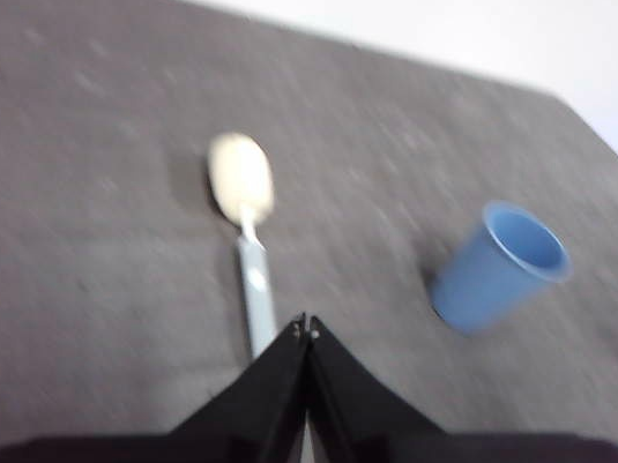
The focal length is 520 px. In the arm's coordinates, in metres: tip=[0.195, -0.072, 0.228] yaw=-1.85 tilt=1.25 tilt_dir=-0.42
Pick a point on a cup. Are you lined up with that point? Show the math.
Cup: pixel (501, 268)
Where the gripper would land if lowered straight down: below the picture
Gap right in the picture: about 0.228 m
Gap up in the picture: about 0.225 m
Picture right, in the arm's axes = (cos(yaw), sin(yaw)) = (cos(-1.85), sin(-1.85)) = (-0.276, -0.961)
Picture up, in the arm's axes = (-sin(yaw), cos(yaw)) = (0.961, -0.276)
Move = gap right * picture right + gap up * picture up = 0.228 * (-0.276, -0.961) + 0.225 * (0.961, -0.276) = (0.153, -0.281) m
Goal = tip + move = (0.195, -0.072) + (0.153, -0.281) = (0.348, -0.353) m
Distance to move = sqrt(0.153^2 + (-0.281)^2) = 0.320 m
Lined up (within 0.02 m)? 0.320 >= 0.02, so no
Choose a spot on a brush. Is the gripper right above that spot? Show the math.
Brush: pixel (247, 233)
Where the gripper would land if lowered straight down: below the picture
Gap right in the picture: about 0.025 m
Gap up in the picture: about 0.254 m
Picture right, in the arm's axes = (cos(yaw), sin(yaw)) = (cos(-1.85), sin(-1.85)) = (-0.276, -0.961)
Picture up, in the arm's axes = (-sin(yaw), cos(yaw)) = (0.961, -0.276)
Move = gap right * picture right + gap up * picture up = 0.025 * (-0.276, -0.961) + 0.254 * (0.961, -0.276) = (0.237, -0.094) m
Goal = tip + move = (0.195, -0.072) + (0.237, -0.094) = (0.432, -0.166) m
Distance to move = sqrt(0.237^2 + (-0.094)^2) = 0.255 m
Lined up (within 0.02 m)? 0.255 >= 0.02, so no
